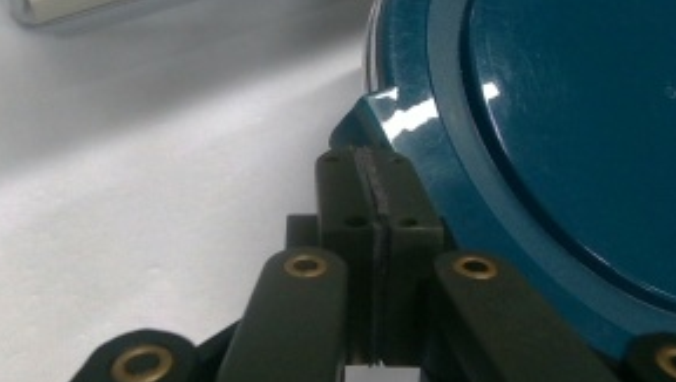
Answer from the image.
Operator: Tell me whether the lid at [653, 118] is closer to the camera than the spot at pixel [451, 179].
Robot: No.
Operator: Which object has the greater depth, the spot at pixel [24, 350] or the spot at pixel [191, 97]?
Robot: spot at pixel [191, 97]
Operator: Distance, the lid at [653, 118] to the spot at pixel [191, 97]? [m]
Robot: 0.136
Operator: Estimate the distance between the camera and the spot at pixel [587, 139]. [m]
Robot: 0.125
